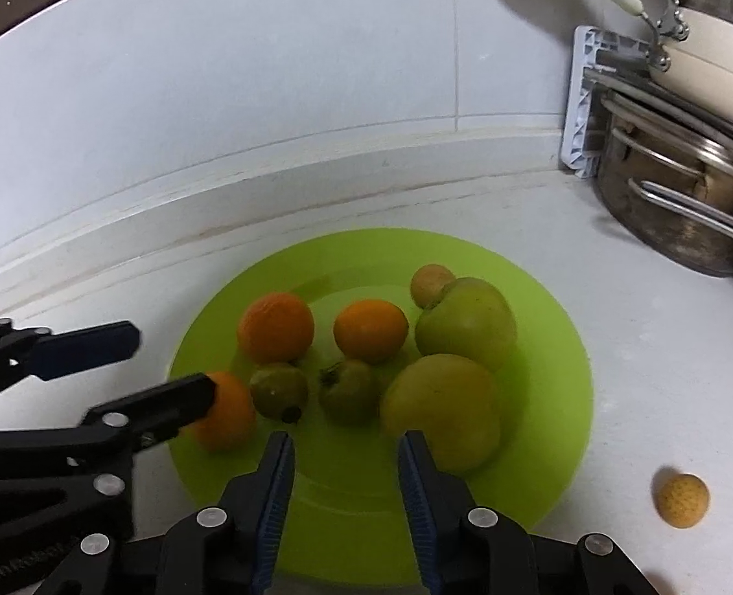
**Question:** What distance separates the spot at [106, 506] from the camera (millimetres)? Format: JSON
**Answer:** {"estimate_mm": 67}

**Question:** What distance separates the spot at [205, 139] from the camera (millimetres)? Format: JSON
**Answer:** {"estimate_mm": 296}

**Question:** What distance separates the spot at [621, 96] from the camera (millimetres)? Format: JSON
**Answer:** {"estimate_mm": 260}

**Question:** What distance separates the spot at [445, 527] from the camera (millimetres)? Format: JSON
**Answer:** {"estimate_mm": 68}

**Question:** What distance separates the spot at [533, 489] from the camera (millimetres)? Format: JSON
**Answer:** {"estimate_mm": 141}

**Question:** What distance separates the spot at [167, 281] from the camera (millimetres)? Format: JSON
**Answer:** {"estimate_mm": 292}

